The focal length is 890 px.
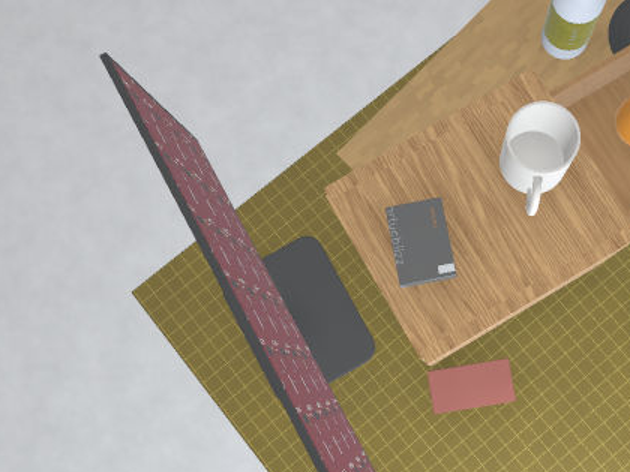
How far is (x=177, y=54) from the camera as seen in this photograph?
7.261 ft

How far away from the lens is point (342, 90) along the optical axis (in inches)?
84.34

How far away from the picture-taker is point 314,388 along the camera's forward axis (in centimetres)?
111.4

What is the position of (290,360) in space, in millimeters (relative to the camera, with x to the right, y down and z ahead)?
(-28, 145, 1055)

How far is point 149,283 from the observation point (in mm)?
1439

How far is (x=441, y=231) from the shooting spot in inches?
40.24

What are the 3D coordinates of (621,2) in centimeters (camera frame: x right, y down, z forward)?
(49.8, -38.2, 140.1)

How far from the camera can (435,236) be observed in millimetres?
1022

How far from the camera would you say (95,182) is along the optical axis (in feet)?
7.190

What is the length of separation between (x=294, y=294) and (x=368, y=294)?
0.372ft

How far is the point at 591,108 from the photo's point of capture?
1203mm

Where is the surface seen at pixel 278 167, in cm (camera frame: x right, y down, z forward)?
(-8.5, -16.4, 213.5)

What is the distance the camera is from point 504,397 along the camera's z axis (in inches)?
51.25
